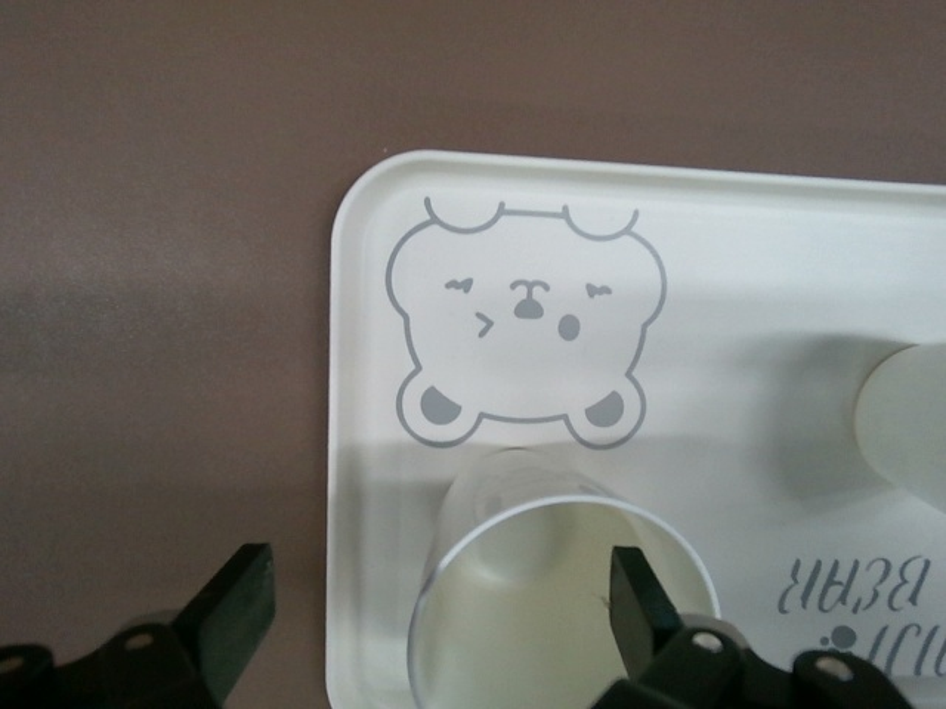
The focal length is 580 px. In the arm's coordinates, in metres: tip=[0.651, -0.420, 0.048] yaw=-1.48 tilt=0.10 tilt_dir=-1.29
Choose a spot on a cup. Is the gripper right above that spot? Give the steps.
Cup: at (902, 399)
Where the gripper would land: (438, 539)
Gap right in the image ≈ 0.167 m
Gap up in the image ≈ 0.043 m
Image right, in the arm's axes = (cos(yaw), sin(yaw)) = (cos(-1.48), sin(-1.48)) = (0.091, -0.996)
Image up, in the arm's axes = (-sin(yaw), cos(yaw)) = (0.996, 0.091)
Move = gap right × image right + gap up × image up = 0.167 × (0.091, -0.996) + 0.043 × (0.996, 0.091) = (0.058, -0.162) m
Target = tip + move = (0.651, -0.420) + (0.058, -0.162) = (0.709, -0.582) m
Length of the move = √(0.058² + (-0.162)²) = 0.172 m
Lined up (within 0.02 m)? 0.172 ≥ 0.02, so no
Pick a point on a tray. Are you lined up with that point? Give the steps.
Tray: at (674, 331)
Where the gripper would land: (438, 539)
Gap right in the image ≈ 0.092 m
Gap up in the image ≈ 0.068 m
Image right, in the arm's axes = (cos(yaw), sin(yaw)) = (cos(-1.48), sin(-1.48)) = (0.091, -0.996)
Image up, in the arm's axes = (-sin(yaw), cos(yaw)) = (0.996, 0.091)
Move = gap right × image right + gap up × image up = 0.092 × (0.091, -0.996) + 0.068 × (0.996, 0.091) = (0.076, -0.085) m
Target = tip + move = (0.651, -0.420) + (0.076, -0.085) = (0.727, -0.505) m
Length of the move = √(0.076² + (-0.085)²) = 0.114 m
Lined up (within 0.02 m)? 0.114 ≥ 0.02, so no
